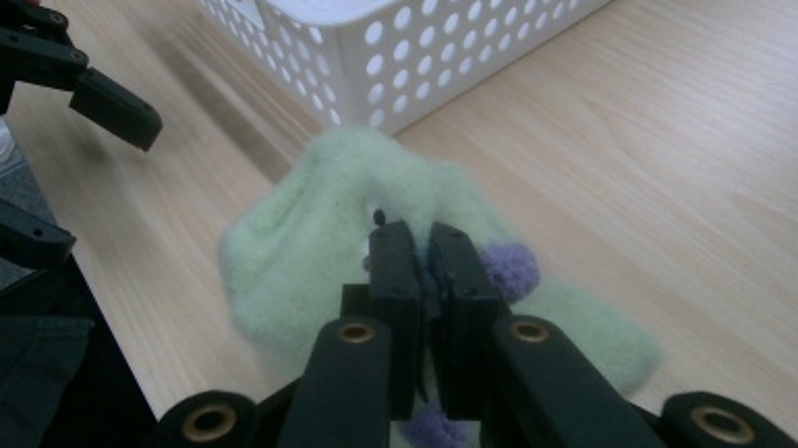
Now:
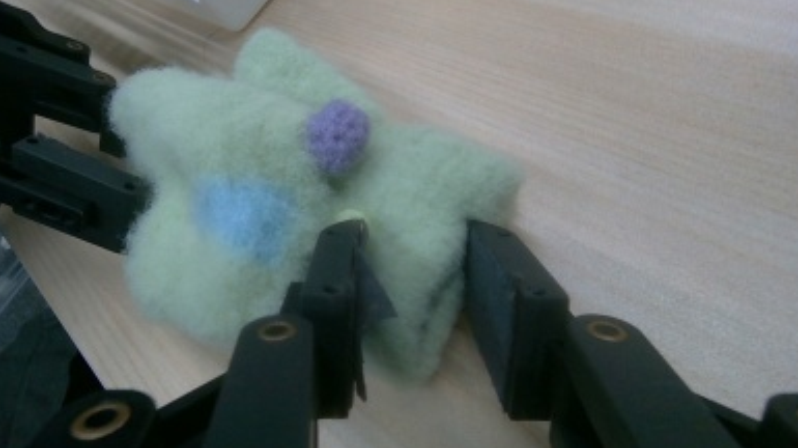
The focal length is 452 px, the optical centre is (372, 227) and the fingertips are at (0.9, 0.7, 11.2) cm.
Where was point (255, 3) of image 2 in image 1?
[389, 128]
